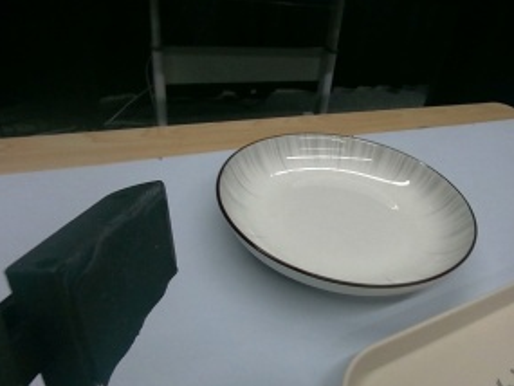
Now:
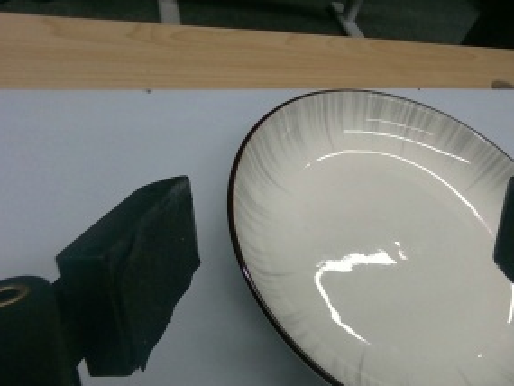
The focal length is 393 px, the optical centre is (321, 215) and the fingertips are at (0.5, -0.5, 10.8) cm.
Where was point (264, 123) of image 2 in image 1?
[234, 157]
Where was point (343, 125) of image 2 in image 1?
[293, 157]
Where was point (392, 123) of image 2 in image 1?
[327, 152]
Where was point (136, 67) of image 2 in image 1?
[149, 151]
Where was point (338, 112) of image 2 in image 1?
[287, 149]
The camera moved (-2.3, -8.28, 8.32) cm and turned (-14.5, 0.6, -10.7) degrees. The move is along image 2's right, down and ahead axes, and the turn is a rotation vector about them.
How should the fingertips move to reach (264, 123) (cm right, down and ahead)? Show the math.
Match in image 1: (234, 157)
Lens distortion: small
With the camera's turn undone = (234, 157) rotated by (14.5, -0.6, 10.7) degrees = (246, 32)
Disparity in y = 32 - 123 = -91 px
Pixels from centre = 32 - 215 = -183 px
Depth = (focal length * move down - pixels from centre * move ahead) / disparity = (393 * (-8.28) - (-183) * 8.32) / (-91) = (-3254.04 - (-1522.56)) / (-91) = -1731.48 / (-91) = 19.0 cm
Right of the camera = (x - centre x) * depth / focal length = (264 - 321) * 19.0 / 393 = -2.8 cm
Down from the camera = (y - centre y) * depth / focal length = (123 - 215) * 19.0 / 393 = -4.4 cm
From the fingertips = (right, down, depth) - fingertips = (-2.8, -4.4, 19.0) - (0.5, -0.5, 10.8) = (-3.3, -3.9, 8.2) cm
Between the fingers? no
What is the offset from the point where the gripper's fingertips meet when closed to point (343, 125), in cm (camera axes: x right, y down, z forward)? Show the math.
Match in image 1: (293, 157)
Lens distortion: small
With the camera's turn undone = (293, 157) rotated by (14.5, -0.6, 10.7) degrees = (308, 44)
Disparity in y = 44 - 125 = -81 px
Pixels from centre = 44 - 215 = -171 px
Depth = (focal length * move down - pixels from centre * move ahead) / disparity = (393 * (-8.28) - (-171) * 8.32) / (-81) = (-3254.04 - (-1422.72)) / (-81) = -1831.32 / (-81) = 22.6 cm
Right of the camera = (x - centre x) * depth / focal length = (343 - 321) * 22.6 / 393 = 1.3 cm
Down from the camera = (y - centre y) * depth / focal length = (125 - 215) * 22.6 / 393 = -5.2 cm
From the fingertips = (right, down, depth) - fingertips = (1.3, -5.2, 22.6) - (0.5, -0.5, 10.8) = (0.8, -4.7, 11.8) cm
Between the fingers? no
